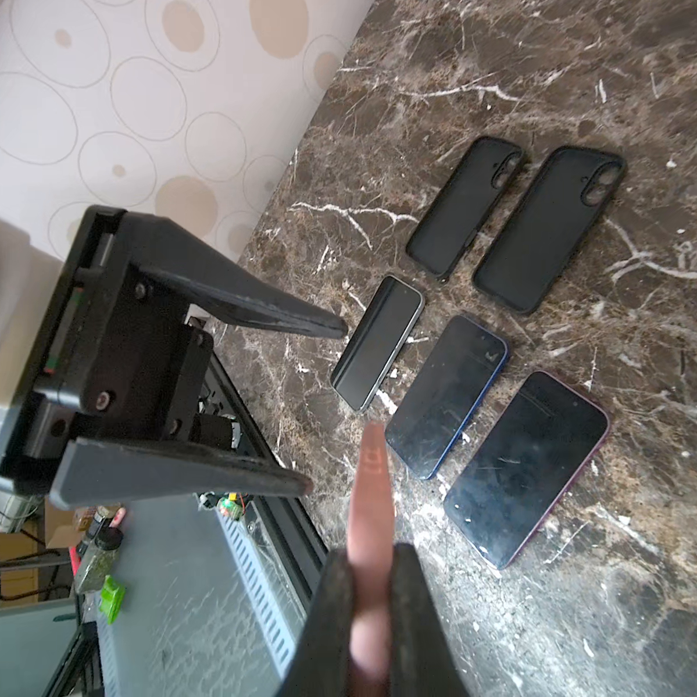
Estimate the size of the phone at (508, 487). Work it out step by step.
Real size: about 14.7 cm
Opposite edges: (470, 543), (576, 393)
Size in pixels = sqrt((576 - 470)^2 + (543 - 393)^2) = 184 px
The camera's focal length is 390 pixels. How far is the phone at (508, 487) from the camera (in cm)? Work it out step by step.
Depth = focal length * real size / size in pixels = 390 * 14.7 / 184 = 31.2 cm
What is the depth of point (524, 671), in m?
0.289
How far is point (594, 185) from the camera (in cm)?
34.6
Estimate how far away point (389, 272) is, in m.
0.477
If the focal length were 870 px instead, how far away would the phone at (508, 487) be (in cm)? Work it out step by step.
Depth = focal length * real size / size in pixels = 870 * 14.7 / 184 = 69.5 cm
